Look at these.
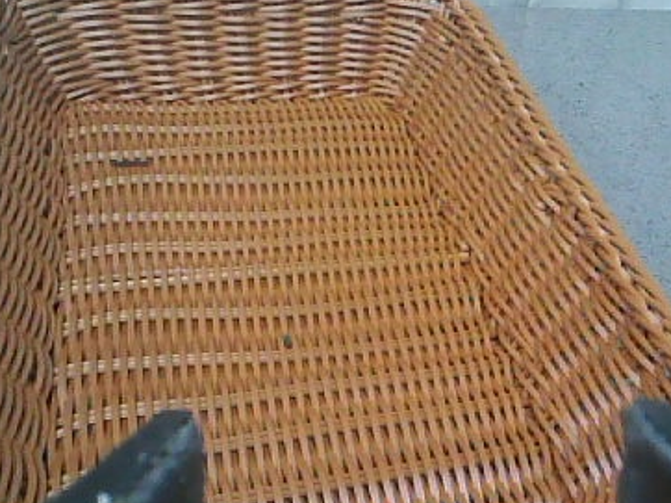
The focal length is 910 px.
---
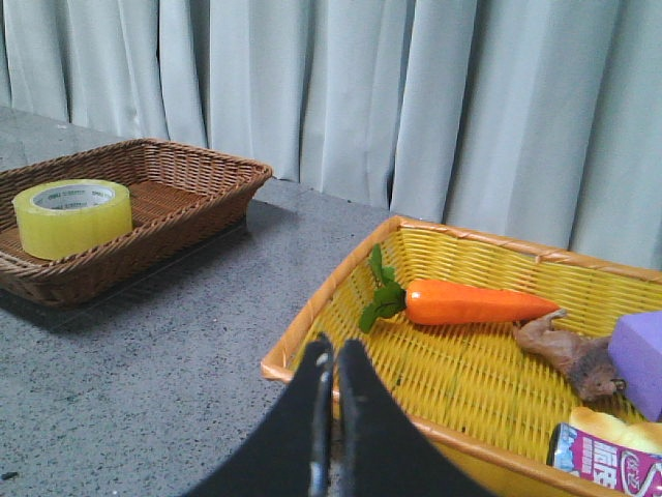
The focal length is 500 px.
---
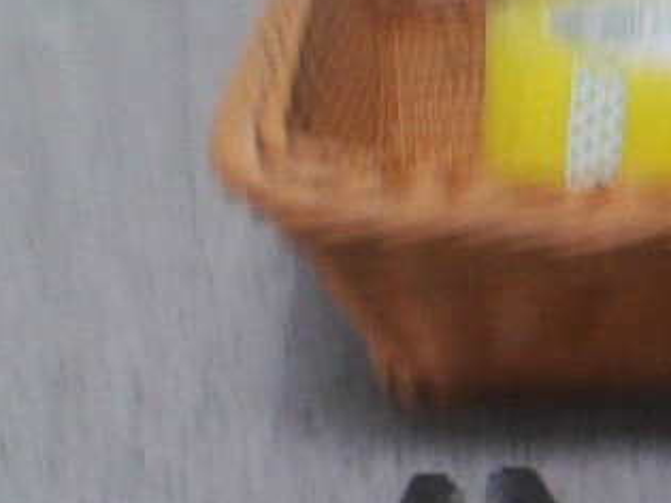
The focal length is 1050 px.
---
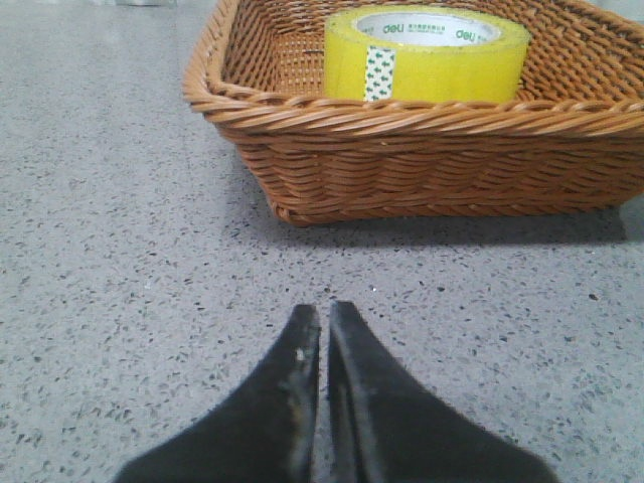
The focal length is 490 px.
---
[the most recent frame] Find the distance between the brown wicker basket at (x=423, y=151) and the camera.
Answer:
about 18.6 cm
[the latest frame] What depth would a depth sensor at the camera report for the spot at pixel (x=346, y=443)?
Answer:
about 7.9 cm
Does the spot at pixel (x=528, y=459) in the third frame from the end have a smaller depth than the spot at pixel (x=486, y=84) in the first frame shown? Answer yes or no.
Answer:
yes
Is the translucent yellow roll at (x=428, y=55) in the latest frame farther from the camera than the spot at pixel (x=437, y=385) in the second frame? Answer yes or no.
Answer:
no
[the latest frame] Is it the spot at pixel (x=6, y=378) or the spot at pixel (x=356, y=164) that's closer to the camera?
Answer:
the spot at pixel (x=6, y=378)
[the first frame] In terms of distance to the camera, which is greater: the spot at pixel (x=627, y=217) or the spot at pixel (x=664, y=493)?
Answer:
the spot at pixel (x=627, y=217)
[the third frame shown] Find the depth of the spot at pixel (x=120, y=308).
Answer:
about 28.2 cm
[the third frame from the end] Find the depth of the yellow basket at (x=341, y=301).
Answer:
about 41.8 cm
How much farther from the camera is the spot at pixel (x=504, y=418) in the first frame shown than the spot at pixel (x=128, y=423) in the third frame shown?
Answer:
9.6 cm
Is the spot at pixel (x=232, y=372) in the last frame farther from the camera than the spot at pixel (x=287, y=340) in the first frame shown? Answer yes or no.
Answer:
no
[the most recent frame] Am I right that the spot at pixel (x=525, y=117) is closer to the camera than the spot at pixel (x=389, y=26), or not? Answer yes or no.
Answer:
yes
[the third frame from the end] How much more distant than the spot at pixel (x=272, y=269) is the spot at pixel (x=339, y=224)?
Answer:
about 12.3 cm
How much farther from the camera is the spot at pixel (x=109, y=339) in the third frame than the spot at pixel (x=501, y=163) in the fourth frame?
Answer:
7.0 cm
